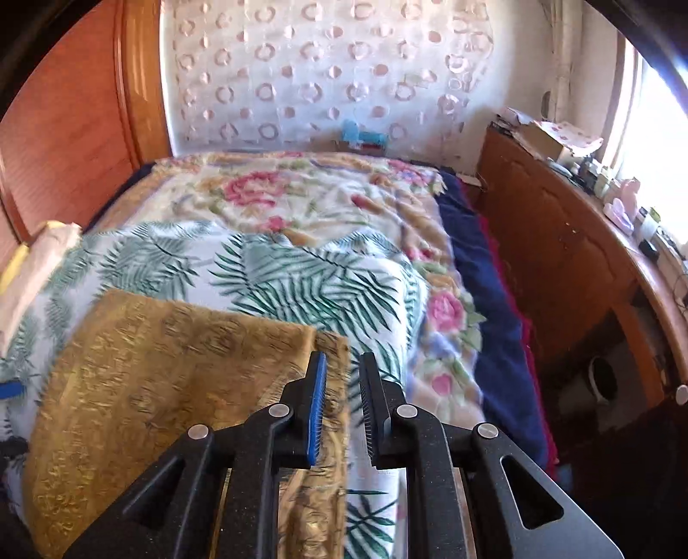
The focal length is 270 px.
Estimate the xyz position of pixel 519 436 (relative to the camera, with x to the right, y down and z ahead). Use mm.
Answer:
(344, 271, 385)

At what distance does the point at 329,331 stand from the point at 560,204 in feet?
4.132

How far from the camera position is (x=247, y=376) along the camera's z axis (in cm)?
16.9

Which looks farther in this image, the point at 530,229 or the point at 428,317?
the point at 530,229

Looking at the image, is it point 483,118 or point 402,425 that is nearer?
point 402,425

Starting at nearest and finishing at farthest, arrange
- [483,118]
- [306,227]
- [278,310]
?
1. [278,310]
2. [306,227]
3. [483,118]

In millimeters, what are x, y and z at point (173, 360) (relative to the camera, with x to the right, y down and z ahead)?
(-129, 50, 174)

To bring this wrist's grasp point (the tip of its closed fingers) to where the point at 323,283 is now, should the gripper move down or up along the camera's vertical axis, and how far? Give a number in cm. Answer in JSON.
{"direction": "up", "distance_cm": 4.9}

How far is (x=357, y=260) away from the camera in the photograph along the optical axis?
11.30 inches

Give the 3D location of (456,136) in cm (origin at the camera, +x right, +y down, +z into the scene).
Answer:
(79.0, -108.7, 148.6)

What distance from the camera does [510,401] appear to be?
0.440 m

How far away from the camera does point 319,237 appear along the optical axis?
28.22 inches

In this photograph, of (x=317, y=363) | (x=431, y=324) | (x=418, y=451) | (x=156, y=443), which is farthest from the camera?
(x=431, y=324)

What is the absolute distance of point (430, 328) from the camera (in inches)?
22.01

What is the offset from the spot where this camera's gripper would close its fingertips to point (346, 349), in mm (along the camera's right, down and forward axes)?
(3, 3, 69)

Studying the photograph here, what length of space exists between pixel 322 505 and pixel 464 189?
126.0 cm

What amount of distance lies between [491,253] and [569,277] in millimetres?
476

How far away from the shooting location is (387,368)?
7.82 inches

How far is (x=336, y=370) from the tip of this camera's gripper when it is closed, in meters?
0.056

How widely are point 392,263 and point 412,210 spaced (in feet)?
2.130

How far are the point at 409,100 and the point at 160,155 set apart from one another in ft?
6.332

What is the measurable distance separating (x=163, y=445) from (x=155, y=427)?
0.015 metres

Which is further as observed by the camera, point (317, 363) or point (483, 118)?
point (483, 118)

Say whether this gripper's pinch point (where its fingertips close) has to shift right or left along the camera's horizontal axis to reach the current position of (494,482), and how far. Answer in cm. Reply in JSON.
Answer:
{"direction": "right", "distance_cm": 3.8}

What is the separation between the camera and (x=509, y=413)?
423mm

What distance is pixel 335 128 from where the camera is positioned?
5.152 ft

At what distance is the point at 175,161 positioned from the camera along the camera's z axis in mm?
1004
